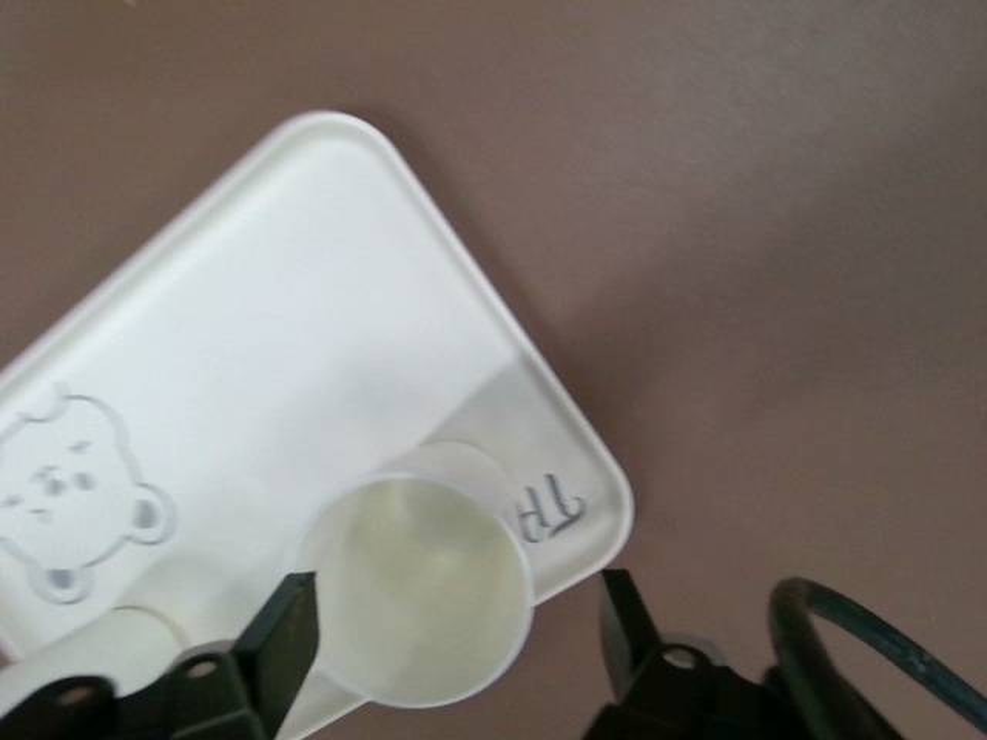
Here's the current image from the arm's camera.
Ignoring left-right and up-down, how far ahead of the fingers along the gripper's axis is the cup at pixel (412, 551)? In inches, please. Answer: About 3.3 in along the axis.
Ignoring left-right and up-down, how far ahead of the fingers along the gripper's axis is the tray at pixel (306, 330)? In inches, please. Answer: About 3.9 in along the axis.
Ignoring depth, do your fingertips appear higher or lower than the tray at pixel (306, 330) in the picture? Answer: The fingertips are lower in the picture.
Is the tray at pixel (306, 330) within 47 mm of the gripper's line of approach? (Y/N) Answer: N
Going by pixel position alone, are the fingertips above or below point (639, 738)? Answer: In the photo, the fingertips are above point (639, 738).
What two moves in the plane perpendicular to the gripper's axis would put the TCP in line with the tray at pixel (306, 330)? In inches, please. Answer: The gripper should go 2.7 in to the left and 2.6 in up.
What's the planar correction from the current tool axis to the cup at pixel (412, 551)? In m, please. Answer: The sideways and vertical offset from the gripper's axis to the cup at pixel (412, 551) is 0.024 m to the left and 0.025 m down.
